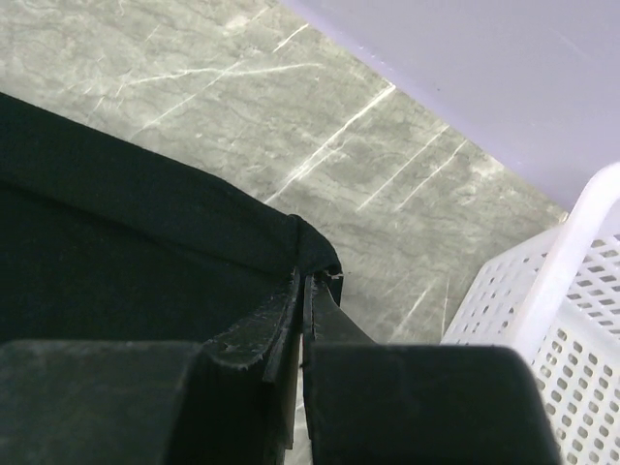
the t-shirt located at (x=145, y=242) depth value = 20 centimetres
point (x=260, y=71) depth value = 23 centimetres
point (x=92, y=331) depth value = 19 centimetres
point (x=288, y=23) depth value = 24 centimetres
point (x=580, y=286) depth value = 24 centimetres
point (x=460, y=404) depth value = 3 centimetres
